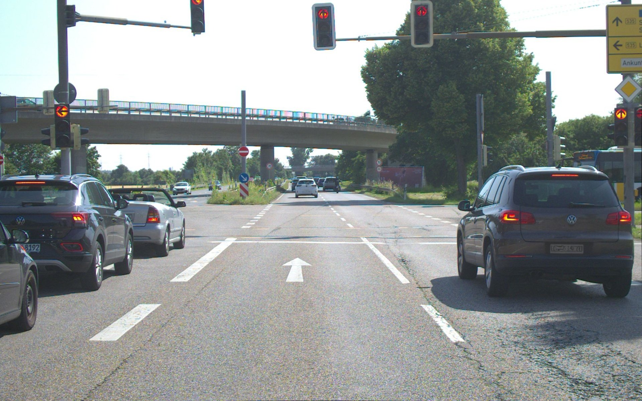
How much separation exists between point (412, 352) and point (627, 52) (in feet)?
83.6

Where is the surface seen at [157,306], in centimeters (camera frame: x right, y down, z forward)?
(-188, 128, 1338)

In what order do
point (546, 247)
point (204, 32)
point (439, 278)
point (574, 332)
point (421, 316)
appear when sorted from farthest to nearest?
1. point (204, 32)
2. point (439, 278)
3. point (546, 247)
4. point (421, 316)
5. point (574, 332)

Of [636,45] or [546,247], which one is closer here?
[546,247]

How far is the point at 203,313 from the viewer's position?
1270 cm

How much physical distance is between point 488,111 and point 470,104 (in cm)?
683

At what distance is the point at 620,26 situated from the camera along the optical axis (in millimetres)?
33500

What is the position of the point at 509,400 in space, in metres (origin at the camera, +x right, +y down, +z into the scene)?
(1.30, 1.39, 7.83)

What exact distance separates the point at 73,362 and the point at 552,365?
394 centimetres

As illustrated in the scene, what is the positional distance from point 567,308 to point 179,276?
6.43m

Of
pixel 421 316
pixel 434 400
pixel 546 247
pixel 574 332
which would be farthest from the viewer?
pixel 546 247

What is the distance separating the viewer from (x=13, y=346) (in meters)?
10.4

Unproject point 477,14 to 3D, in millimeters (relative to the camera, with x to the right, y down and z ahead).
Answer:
(10380, -11873, 75108)

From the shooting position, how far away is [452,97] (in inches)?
2842

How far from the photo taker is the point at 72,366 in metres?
9.16

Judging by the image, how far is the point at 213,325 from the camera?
11715mm

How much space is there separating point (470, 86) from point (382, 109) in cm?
756

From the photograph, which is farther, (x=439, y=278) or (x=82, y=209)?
(x=439, y=278)

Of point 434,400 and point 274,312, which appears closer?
point 434,400

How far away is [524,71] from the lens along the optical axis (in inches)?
2879

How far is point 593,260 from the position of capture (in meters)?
13.6

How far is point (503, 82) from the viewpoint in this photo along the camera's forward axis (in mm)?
73279

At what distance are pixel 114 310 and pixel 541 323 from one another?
476cm
